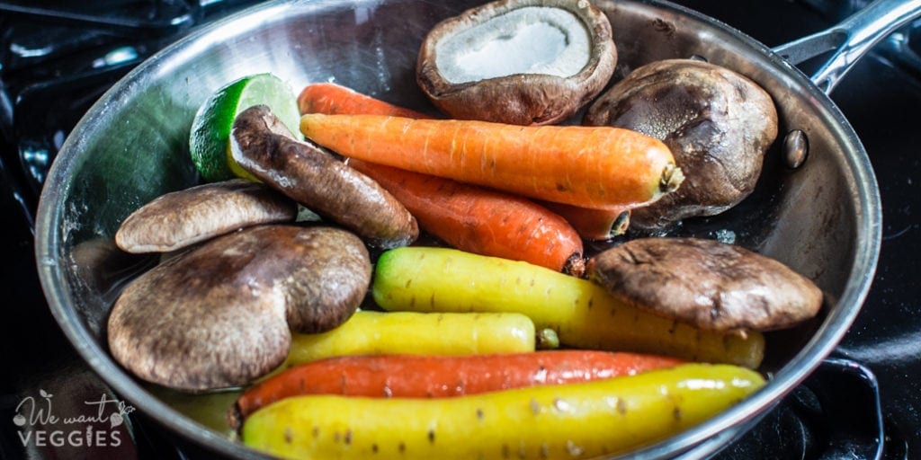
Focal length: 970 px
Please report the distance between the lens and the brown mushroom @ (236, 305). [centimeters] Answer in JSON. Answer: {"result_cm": 27.1}
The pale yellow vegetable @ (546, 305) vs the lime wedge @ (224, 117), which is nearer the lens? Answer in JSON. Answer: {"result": "pale yellow vegetable"}
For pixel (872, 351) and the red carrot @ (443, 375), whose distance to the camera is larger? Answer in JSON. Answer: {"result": "pixel (872, 351)"}
